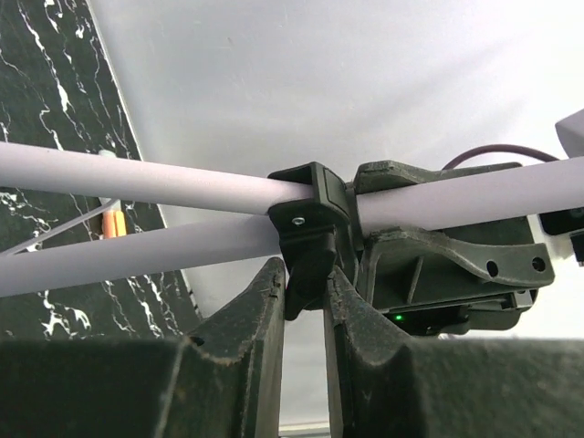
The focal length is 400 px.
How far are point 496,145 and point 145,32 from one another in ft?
1.700

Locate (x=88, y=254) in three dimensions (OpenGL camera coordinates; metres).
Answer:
(-0.089, -0.015, -0.176)

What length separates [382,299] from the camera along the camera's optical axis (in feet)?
0.652

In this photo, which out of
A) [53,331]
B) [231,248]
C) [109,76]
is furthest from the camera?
[109,76]

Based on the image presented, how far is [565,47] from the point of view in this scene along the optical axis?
49.7 centimetres

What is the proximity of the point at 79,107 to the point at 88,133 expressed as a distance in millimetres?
30

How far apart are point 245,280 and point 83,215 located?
1.038 feet

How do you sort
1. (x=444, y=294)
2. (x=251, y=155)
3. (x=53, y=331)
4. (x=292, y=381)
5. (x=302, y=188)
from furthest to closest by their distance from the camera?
1. (x=292, y=381)
2. (x=251, y=155)
3. (x=53, y=331)
4. (x=444, y=294)
5. (x=302, y=188)

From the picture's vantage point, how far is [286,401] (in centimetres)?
77.9

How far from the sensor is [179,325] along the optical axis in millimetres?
588

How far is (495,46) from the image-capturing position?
50.8cm

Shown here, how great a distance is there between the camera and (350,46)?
1.743 feet

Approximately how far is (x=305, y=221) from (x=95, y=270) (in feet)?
0.331

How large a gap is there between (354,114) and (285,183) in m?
0.457

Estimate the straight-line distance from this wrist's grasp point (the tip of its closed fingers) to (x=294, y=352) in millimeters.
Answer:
636

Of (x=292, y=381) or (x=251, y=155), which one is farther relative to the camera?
(x=292, y=381)

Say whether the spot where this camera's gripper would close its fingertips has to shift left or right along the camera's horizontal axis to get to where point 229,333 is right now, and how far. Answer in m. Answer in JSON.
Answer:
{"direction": "left", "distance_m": 0.017}

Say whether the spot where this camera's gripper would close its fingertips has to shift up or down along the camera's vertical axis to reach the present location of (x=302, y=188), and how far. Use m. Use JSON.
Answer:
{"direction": "up", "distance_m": 0.030}

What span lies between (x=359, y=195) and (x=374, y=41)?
17.56 inches

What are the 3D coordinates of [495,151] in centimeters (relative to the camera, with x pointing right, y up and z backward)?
(29.2, 9.7, -54.9)

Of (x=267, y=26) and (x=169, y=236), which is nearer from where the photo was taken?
(x=169, y=236)

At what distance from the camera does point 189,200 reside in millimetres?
130

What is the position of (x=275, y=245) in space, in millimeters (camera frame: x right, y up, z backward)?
(-7, -10, -158)

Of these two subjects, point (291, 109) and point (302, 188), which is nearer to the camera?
point (302, 188)

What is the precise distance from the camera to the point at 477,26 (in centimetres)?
50.3

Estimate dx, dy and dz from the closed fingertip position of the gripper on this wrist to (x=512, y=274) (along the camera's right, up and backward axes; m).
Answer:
(0.103, -0.008, -0.038)

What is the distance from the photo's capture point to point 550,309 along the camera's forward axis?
616 millimetres
